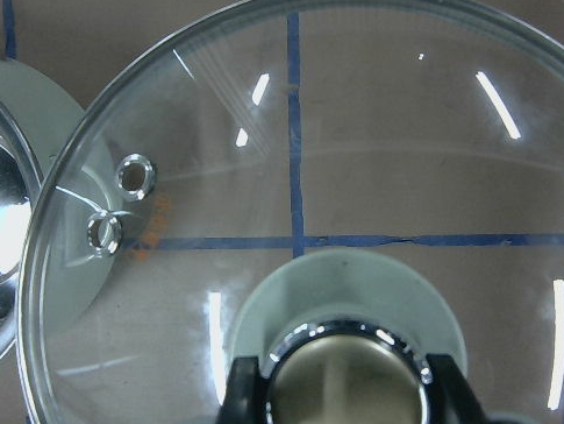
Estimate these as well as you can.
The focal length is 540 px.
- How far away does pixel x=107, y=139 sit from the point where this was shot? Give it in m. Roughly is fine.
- 0.20 m.
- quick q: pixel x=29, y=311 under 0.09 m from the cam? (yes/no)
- No.
